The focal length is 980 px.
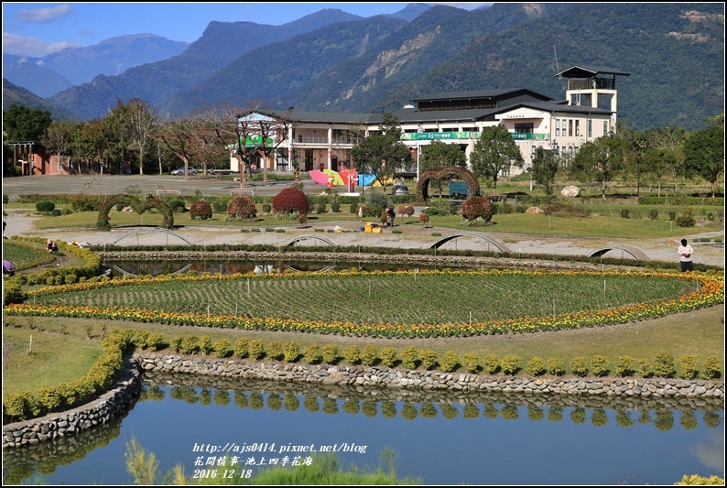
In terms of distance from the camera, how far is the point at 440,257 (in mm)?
51062

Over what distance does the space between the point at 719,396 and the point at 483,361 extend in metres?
6.64

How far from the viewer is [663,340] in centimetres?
3156

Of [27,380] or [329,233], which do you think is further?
[329,233]

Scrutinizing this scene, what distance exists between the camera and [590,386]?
27578mm

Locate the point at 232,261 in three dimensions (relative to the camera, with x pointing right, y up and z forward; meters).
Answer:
(-7.06, -0.94, 52.50)

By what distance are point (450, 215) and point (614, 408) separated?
42344 mm

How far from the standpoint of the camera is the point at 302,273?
4397 centimetres

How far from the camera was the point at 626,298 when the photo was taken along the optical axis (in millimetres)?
37375

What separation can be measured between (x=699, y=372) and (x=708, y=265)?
17784 mm

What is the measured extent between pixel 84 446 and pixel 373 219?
42.4 metres

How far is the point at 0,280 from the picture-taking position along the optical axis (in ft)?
94.2

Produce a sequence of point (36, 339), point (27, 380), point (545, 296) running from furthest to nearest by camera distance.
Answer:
1. point (545, 296)
2. point (36, 339)
3. point (27, 380)

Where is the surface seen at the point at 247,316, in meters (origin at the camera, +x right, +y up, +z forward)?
(-4.08, -2.55, 34.41)

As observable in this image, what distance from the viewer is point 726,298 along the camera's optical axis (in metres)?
25.5

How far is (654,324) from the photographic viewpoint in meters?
33.3

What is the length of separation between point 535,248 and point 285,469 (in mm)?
36039

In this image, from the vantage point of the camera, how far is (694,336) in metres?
31.9

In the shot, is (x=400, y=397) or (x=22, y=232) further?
(x=22, y=232)

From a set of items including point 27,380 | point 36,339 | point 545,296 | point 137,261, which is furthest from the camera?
point 137,261

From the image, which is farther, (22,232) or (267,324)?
(22,232)

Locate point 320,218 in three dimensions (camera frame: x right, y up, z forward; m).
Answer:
(-2.91, 1.75, 66.81)

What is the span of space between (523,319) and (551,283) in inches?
294
